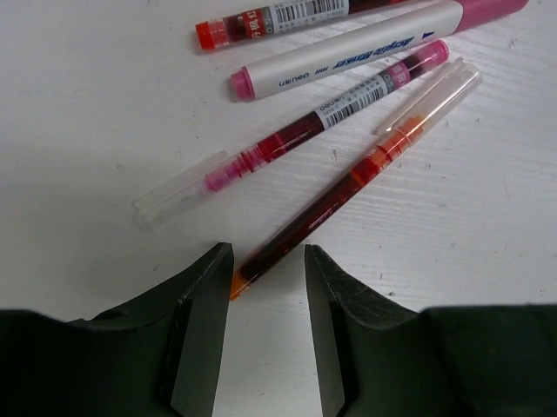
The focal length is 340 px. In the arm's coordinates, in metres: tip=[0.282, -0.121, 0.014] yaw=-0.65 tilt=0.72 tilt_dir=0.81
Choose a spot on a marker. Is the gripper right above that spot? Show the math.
Marker: at (267, 77)
Spot straight below the gripper: (267, 248)
Error right in the picture ≈ 0.001 m
Error up in the picture ≈ 0.071 m
Picture right, in the arm's axes = (cos(yaw), sin(yaw)) = (cos(-0.65), sin(-0.65)) = (0.796, -0.605)
Picture up, in the arm's axes = (-sin(yaw), cos(yaw)) = (0.605, 0.796)
Move = error right * picture right + error up * picture up = 0.001 * (0.796, -0.605) + 0.071 * (0.605, 0.796) = (0.044, 0.056) m
New position = tip + move = (0.282, -0.121) + (0.044, 0.056) = (0.326, -0.065) m
Distance to move = sqrt(0.044^2 + 0.056^2) = 0.071 m
Lined up (within 0.02 m)? 0.071 >= 0.02, so no
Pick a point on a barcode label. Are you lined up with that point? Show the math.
Barcode label: at (370, 91)
Spot straight below the gripper: (267, 248)
Error right in the picture ≈ 0.044 m
Error up in the picture ≈ 0.066 m
Picture right, in the arm's axes = (cos(yaw), sin(yaw)) = (cos(-0.65), sin(-0.65)) = (0.796, -0.605)
Picture up, in the arm's axes = (-sin(yaw), cos(yaw)) = (0.605, 0.796)
Move = error right * picture right + error up * picture up = 0.044 * (0.796, -0.605) + 0.066 * (0.605, 0.796) = (0.075, 0.026) m
New position = tip + move = (0.282, -0.121) + (0.075, 0.026) = (0.357, -0.095) m
Distance to move = sqrt(0.075^2 + 0.026^2) = 0.079 m
Lined up (within 0.02 m)? 0.079 >= 0.02, so no
